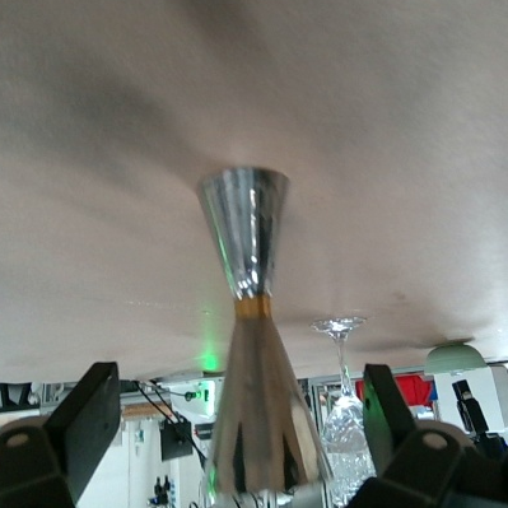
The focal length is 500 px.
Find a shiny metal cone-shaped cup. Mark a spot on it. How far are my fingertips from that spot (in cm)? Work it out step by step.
Where the fingertips would meet: pixel (240, 399), depth ~ 16.4 cm
Shiny metal cone-shaped cup: pixel (265, 448), depth ~ 15.9 cm
Forward = object depth - fingertip depth = 15.9 - 16.4 = -0.5 cm
Right of the fingertips ~ 0.8 cm
Down from the fingertips ~ 1.4 cm
Straight-line distance = sqrt(forward**2 + right**2 + down**2) = sqrt((-0.5)**2 + 0.8**2 + 1.4**2) = 1.7 cm
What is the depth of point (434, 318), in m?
0.655
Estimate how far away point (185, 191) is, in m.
0.208
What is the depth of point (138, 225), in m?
0.238
